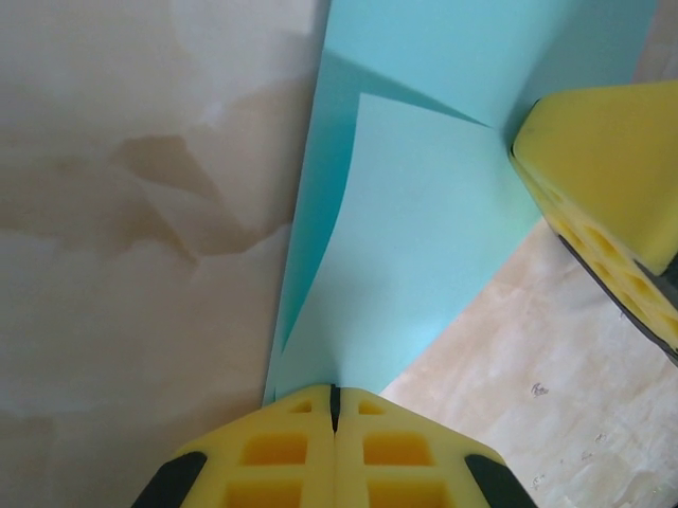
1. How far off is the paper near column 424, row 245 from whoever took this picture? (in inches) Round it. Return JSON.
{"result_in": 4}
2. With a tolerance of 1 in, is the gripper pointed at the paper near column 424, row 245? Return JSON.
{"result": false}
